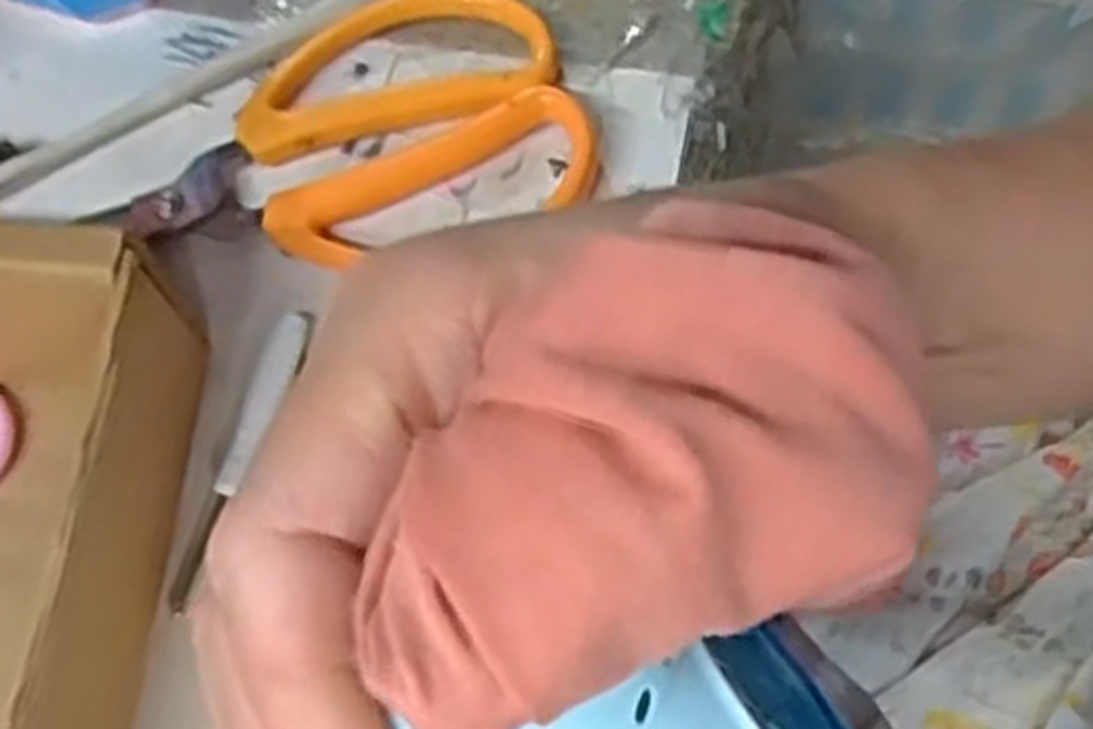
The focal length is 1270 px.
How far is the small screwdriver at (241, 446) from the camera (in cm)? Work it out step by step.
Edges: (301, 312), (169, 608)
True size across the line of sight ~ 8.5 cm
Size in the image = sqrt((301 - 169)**2 + (608 - 312)**2) = 324 px
Depth = focal length * true size / size in the image = 1270 * 8.5 / 324 = 33.3 cm
